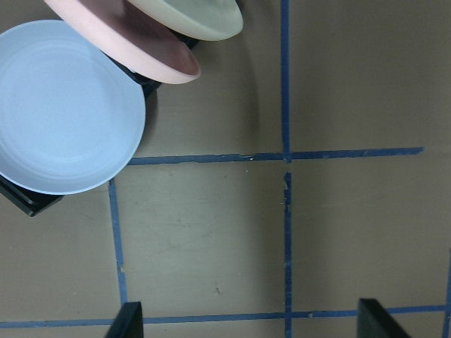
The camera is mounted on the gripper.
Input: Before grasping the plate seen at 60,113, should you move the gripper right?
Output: nope
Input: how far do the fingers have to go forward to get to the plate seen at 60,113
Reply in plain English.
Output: Along the gripper's pointing direction, the plate seen at 60,113 lies ahead of the fingertips by 29.1 centimeters.
